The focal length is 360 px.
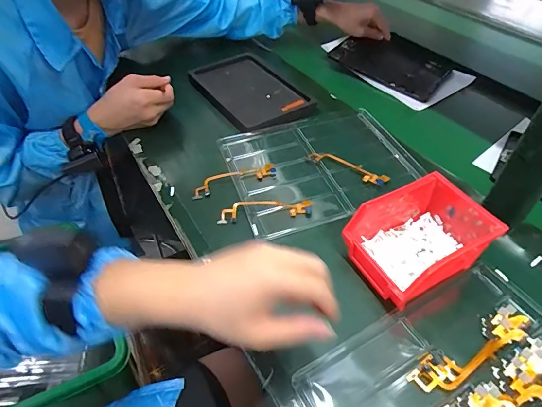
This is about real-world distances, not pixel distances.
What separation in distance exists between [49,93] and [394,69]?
698mm

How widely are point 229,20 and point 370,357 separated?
0.800 meters

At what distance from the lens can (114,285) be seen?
0.307 metres

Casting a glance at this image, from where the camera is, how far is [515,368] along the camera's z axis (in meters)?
0.353

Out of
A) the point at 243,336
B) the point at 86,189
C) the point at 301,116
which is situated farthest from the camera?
the point at 86,189

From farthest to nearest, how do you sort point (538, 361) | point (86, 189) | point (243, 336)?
point (86, 189) > point (538, 361) > point (243, 336)

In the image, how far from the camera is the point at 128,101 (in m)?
0.614

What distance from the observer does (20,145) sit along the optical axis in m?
0.642

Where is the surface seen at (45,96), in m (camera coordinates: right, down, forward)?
(-0.391, -0.187, 0.629)

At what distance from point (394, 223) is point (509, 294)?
0.147m

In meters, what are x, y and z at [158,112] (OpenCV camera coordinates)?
(-0.195, -0.158, 0.625)

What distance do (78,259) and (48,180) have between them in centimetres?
45.4

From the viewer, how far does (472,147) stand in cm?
67.3

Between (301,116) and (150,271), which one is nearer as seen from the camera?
(150,271)

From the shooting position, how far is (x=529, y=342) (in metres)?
0.369

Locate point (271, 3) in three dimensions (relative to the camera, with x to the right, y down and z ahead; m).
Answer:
(0.001, -0.468, 0.837)

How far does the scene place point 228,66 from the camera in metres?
0.804

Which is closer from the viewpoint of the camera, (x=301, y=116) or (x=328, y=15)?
(x=301, y=116)

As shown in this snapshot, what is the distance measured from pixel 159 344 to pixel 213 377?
2.146ft

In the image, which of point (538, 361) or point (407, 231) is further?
point (407, 231)

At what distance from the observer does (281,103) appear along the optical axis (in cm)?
67.8

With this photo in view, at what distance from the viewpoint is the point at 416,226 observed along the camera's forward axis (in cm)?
47.9

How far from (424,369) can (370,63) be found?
2.190 ft
